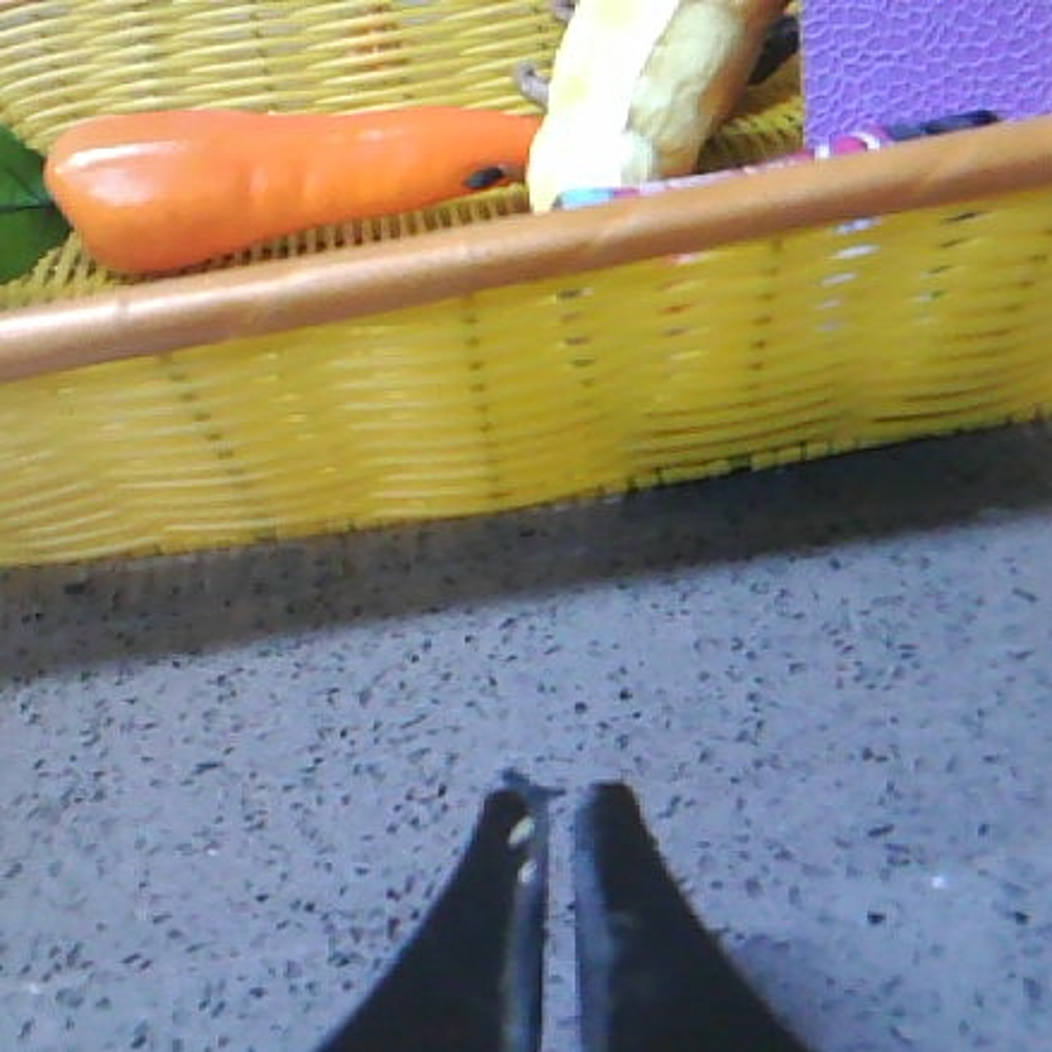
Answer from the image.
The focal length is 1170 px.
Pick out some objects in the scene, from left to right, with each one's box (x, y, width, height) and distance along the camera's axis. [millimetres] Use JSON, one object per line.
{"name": "orange toy carrot", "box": [46, 105, 493, 168], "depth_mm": 312}
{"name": "yellow toy banana", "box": [522, 0, 264, 211], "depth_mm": 292}

